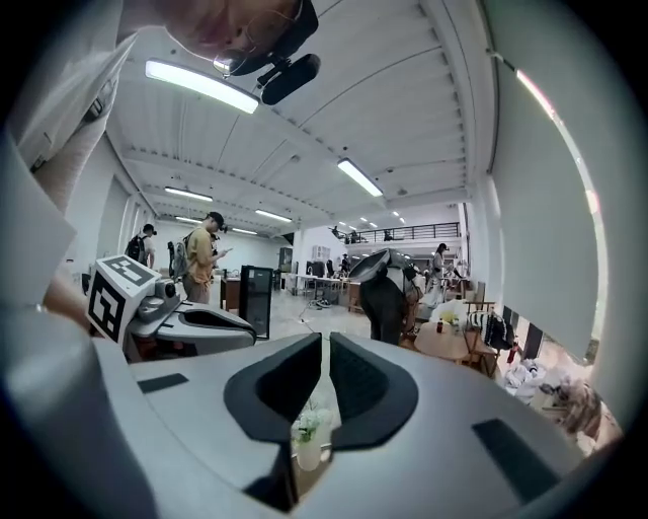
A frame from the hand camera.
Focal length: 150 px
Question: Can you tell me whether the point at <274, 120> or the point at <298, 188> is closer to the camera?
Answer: The point at <274, 120>

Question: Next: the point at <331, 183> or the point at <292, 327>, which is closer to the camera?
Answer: The point at <292, 327>

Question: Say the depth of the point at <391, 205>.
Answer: 11.8 feet

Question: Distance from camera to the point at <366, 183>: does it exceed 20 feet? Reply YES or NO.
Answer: NO

